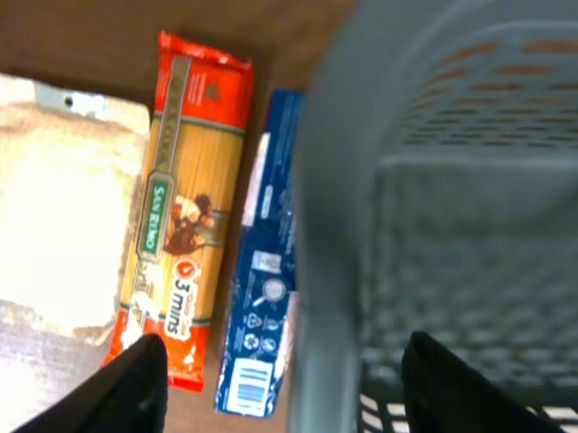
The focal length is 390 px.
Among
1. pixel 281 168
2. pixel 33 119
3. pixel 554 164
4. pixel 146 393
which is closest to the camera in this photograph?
pixel 146 393

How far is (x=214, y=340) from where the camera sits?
1.283 ft

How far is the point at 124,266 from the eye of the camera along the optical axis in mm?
384

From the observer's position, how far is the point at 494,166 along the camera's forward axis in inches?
13.55

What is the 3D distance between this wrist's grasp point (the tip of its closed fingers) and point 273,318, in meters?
0.225

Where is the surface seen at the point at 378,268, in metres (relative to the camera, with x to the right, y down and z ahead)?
(0.082, 0.048, 0.356)

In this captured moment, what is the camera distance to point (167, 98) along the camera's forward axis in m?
0.352

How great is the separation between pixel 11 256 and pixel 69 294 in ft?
0.227

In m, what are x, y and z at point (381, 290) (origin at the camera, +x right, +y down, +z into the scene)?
(0.085, 0.068, 0.358)

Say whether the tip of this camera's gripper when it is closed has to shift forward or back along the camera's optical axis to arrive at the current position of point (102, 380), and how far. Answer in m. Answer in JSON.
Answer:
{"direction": "back", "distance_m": 0.029}

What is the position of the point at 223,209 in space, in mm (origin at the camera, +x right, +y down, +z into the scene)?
(-60, -6, 362)

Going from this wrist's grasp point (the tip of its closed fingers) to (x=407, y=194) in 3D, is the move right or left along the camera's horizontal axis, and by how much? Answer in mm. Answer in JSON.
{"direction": "right", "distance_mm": 106}

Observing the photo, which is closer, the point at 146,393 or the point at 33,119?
the point at 146,393

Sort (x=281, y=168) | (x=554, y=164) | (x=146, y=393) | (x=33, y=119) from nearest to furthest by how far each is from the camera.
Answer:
(x=146, y=393) → (x=281, y=168) → (x=554, y=164) → (x=33, y=119)

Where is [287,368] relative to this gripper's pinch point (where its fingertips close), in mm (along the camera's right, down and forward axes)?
(-3, 93, 229)

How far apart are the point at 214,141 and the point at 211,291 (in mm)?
140

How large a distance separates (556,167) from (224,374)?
34.2 centimetres

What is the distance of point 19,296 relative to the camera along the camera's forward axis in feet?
1.284

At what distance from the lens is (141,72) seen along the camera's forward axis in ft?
1.233

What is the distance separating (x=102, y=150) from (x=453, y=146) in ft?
1.041

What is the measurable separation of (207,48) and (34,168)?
201 mm

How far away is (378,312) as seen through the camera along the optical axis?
359 millimetres

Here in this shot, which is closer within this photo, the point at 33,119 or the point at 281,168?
the point at 281,168

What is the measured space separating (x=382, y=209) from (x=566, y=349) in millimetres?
219

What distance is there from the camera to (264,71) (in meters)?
0.372

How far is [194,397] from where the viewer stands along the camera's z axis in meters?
0.399
